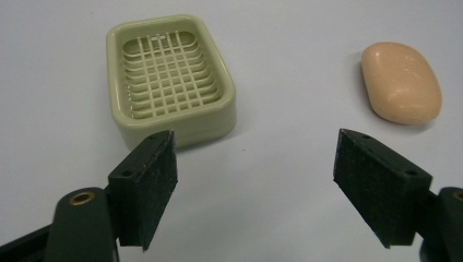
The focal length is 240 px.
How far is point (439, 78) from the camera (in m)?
0.227
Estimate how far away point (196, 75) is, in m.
0.196
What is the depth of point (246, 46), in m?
0.245
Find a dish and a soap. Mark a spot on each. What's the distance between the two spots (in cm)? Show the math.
Dish: pixel (168, 79), depth: about 19.0 cm
Soap: pixel (401, 82), depth: about 18.7 cm
Gap across the image: about 18.6 cm
Depth gap = 19.0 - 18.7 = 0.3 cm
Total distance = sqrt(gap across the image^2 + depth gap^2) = sqrt(18.6^2 + 0.3^2) = 18.6 cm
